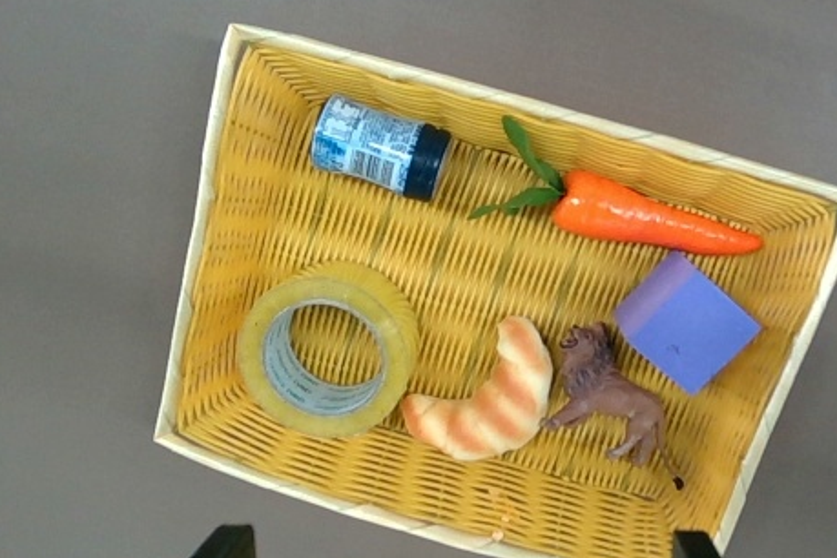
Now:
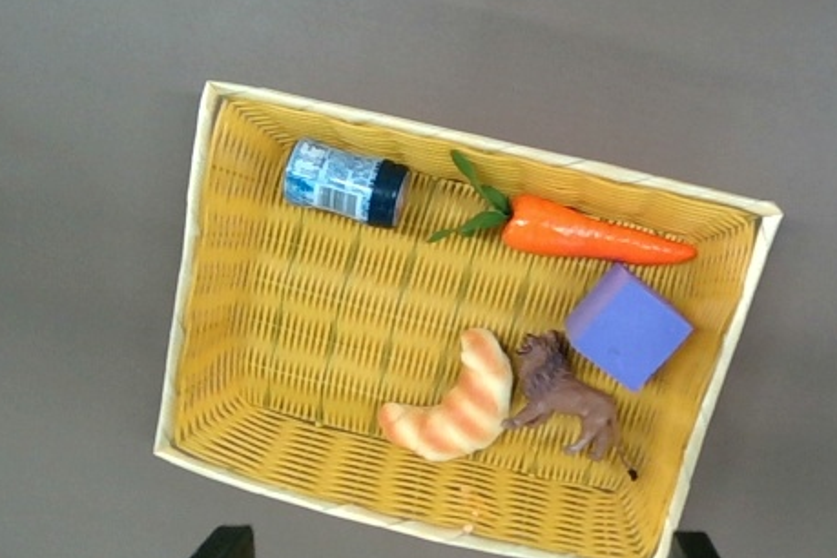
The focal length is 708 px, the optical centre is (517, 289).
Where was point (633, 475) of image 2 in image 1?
[678, 483]
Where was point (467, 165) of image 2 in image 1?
[520, 133]
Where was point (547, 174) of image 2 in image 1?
[610, 148]
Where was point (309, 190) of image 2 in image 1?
[340, 153]
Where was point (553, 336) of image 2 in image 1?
[601, 329]
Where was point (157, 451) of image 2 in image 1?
[158, 438]
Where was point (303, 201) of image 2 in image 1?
[332, 166]
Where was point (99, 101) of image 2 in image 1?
[103, 43]
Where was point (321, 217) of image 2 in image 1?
[349, 185]
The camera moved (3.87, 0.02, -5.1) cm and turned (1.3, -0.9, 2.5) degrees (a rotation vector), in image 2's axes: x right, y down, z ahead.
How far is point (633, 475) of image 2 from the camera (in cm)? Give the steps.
Match in image 1: (678, 483)
Lens distortion: small
Without the rotation = (678, 483) rotated by (-1.3, 0.9, -2.5) degrees = (700, 494)
Disparity in x = 700 - 633 = 67 px
Pixels from centre = 700 - 517 = 183 px
Depth = (focal length * move right - pixels from centre * move ahead) / disparity = (708 * 3.87 - 183 * (-5.1)) / 67 = (2739.96 - (-933.3)) / 67 = 3673.26 / 67 = 54.8 cm
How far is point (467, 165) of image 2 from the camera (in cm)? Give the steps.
Match in image 1: (520, 133)
Lens distortion: small
Without the rotation = (520, 133) rotated by (-1.3, 0.9, -2.5) degrees = (525, 150)
Disparity in x = 525 - 467 = 58 px
Pixels from centre = 525 - 517 = 8 px
Depth = (focal length * move right - pixels from centre * move ahead) / disparity = (708 * 3.87 - 8 * (-5.1)) / 58 = (2739.96 - (-40.8)) / 58 = 2780.76 / 58 = 47.9 cm
